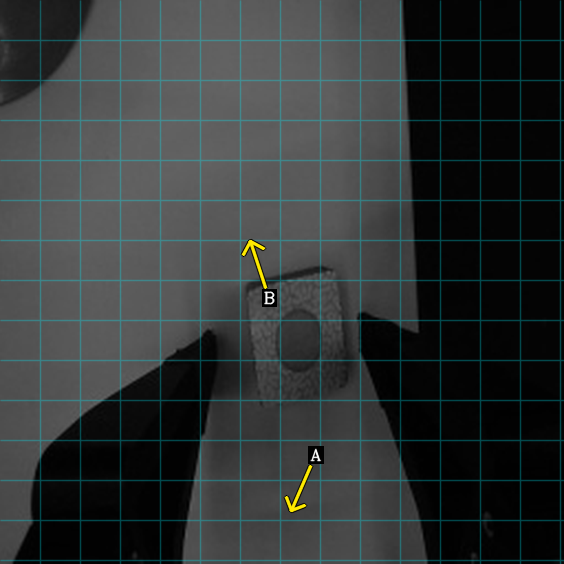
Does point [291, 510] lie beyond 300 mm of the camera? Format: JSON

{"value": false}

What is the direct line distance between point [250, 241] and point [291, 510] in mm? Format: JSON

{"value_mm": 100}

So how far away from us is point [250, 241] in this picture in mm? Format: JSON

{"value_mm": 153}

